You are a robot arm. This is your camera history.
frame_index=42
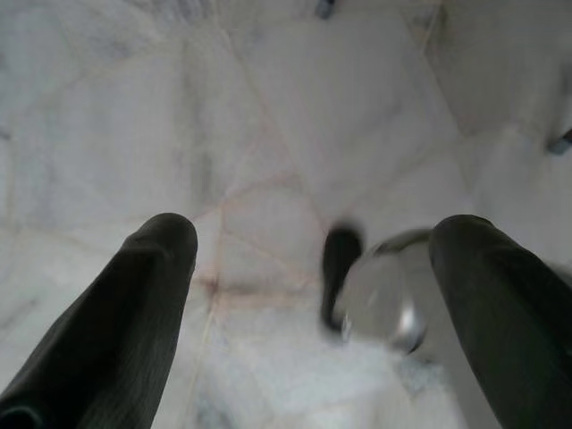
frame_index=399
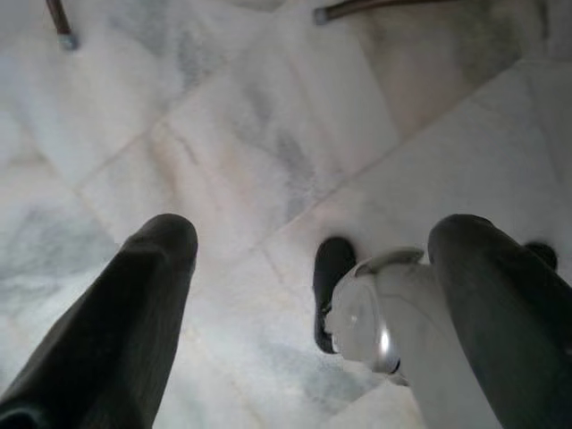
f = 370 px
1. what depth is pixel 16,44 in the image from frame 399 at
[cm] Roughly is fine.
61
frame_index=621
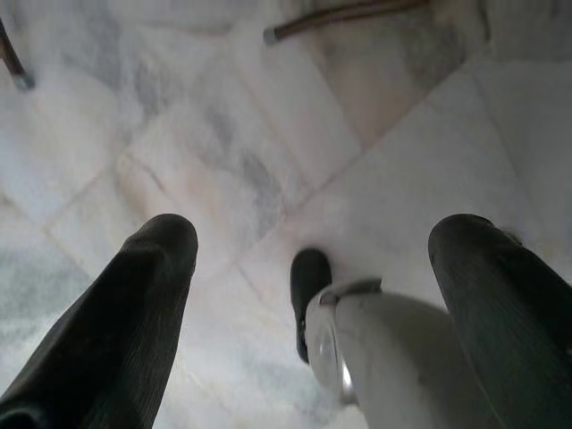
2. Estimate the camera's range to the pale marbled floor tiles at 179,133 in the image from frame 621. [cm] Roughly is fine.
61
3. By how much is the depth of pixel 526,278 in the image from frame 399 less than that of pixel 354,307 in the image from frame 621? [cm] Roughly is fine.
17
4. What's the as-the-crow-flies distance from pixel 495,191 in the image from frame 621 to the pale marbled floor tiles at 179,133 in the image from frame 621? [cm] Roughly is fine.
53
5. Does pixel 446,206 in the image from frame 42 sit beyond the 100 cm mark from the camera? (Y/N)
N.
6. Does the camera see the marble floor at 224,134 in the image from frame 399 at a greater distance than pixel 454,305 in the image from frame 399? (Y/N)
Y.
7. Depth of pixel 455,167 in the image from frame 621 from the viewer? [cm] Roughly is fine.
61
